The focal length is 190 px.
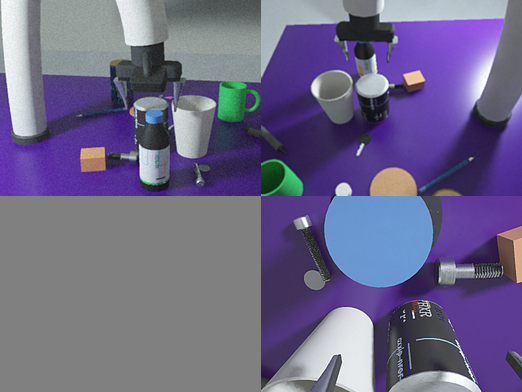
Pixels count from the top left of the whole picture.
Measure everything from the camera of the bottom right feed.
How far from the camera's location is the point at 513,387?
0.948 ft

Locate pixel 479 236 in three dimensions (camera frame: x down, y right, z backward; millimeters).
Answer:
(-57, 88, -192)

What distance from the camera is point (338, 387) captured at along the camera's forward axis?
0.21m

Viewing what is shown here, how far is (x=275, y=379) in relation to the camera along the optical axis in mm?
129

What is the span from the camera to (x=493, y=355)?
26.1 cm

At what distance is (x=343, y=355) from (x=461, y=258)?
0.492 ft

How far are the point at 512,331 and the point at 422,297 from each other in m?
0.13

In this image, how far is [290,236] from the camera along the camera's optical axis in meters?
0.20

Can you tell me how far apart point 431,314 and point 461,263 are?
65 millimetres

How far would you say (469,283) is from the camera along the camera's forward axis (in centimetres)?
21.5

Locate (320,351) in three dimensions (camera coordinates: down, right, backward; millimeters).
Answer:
(45, -57, -150)

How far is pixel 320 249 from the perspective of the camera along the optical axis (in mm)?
200

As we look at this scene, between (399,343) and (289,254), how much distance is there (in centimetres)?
14.9

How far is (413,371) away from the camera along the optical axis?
0.13 m

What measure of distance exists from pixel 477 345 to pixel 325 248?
22.4cm

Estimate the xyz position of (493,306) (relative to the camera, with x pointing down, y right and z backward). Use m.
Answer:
(0.015, 0.121, -0.227)

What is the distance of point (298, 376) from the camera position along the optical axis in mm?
125
